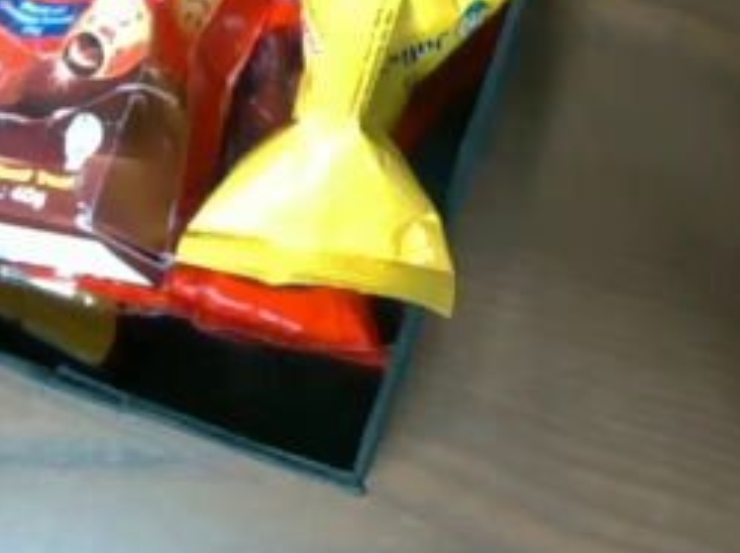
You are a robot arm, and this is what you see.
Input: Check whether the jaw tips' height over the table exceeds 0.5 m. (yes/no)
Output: No
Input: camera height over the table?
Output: About 0.318 m
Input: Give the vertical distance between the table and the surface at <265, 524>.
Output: About 0.000 m
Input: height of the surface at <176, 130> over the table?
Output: About 0.095 m
